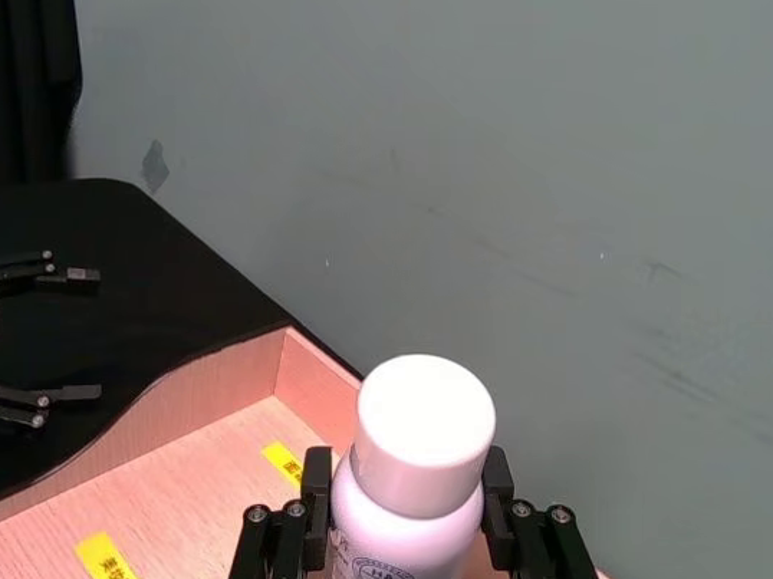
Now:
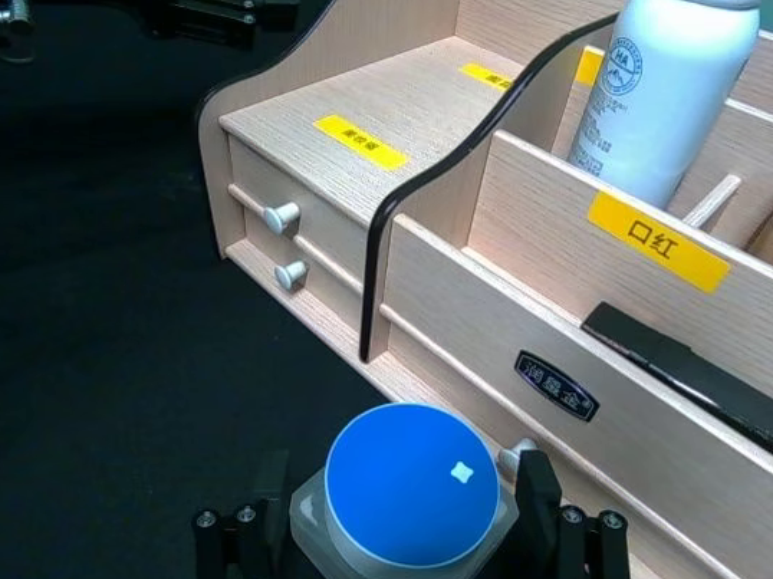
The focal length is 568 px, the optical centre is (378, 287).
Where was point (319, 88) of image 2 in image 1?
[104, 483]
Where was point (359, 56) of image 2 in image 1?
[159, 439]
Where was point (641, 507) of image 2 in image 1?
out of view
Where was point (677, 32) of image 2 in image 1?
out of view
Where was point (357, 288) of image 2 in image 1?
out of view
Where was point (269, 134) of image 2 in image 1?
[19, 566]
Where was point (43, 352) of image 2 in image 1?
out of view
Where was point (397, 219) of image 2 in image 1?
out of view
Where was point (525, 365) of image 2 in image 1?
out of view
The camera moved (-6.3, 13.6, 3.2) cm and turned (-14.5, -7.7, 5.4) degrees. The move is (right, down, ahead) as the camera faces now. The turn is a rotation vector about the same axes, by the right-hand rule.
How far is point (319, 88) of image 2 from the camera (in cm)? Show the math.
Same point in image 1: (104, 483)
Lens distortion: small
Corrected for the turn = (104, 483) rotated by (14.5, 7.7, -5.4) degrees = (216, 345)
Parallax in y = 345 - 88 = 257 px
Pixels from centre = 345 - 287 = 58 px
Depth = (focal length · move down - pixels from centre · move ahead) / parallax = (568 · 13.6 - 58 · 3.2) / 257 = (7724.8 - 185.6) / 257 = 7539.2 / 257 = 29.3 cm
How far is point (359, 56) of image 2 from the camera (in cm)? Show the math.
Same point in image 1: (159, 439)
Lens distortion: small
Corrected for the turn = (159, 439) rotated by (14.5, 7.7, -5.4) degrees = (257, 304)
Parallax in y = 304 - 56 = 248 px
Pixels from centre = 304 - 287 = 17 px
Depth = (focal length · move down - pixels from centre · move ahead) / parallax = (568 · 13.6 - 17 · 3.2) / 248 = (7724.8 - 54.4) / 248 = 7670.4 / 248 = 30.9 cm
